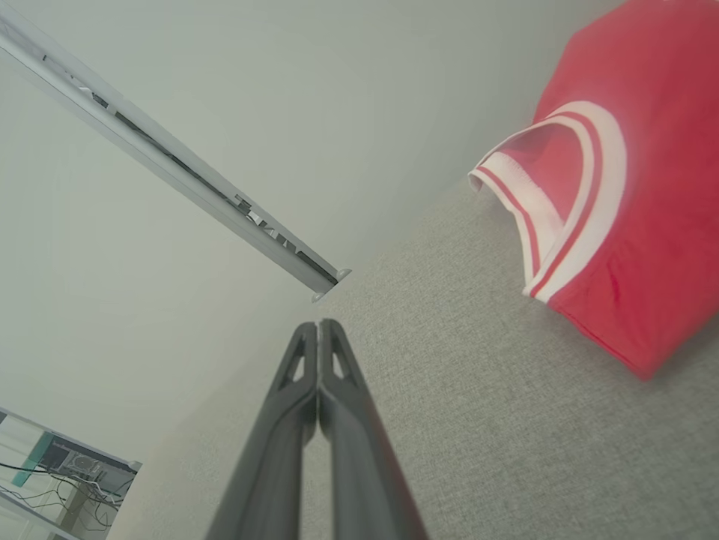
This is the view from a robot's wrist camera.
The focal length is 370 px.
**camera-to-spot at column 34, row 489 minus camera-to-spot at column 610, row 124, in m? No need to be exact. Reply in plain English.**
Taking the spot at column 610, row 124 as the reference, the spot at column 34, row 489 is farther away by 1.02 meters.

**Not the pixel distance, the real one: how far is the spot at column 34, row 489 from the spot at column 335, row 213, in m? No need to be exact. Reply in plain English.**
The spot at column 34, row 489 and the spot at column 335, row 213 sit about 1.57 meters from each other.

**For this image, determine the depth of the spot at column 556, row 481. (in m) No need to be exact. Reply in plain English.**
The spot at column 556, row 481 has a depth from the camera of 0.16 meters.

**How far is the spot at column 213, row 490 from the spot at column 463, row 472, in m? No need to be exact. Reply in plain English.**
As the crow flies, the spot at column 213, row 490 to the spot at column 463, row 472 is 0.29 meters.

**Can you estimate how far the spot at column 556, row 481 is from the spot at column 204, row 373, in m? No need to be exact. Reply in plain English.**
Taking depth into account, the spot at column 204, row 373 and the spot at column 556, row 481 are 0.91 meters apart.

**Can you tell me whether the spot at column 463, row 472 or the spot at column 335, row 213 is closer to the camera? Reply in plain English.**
Measured from the camera, the closer of the spot at column 463, row 472 and the spot at column 335, row 213 is the spot at column 463, row 472.

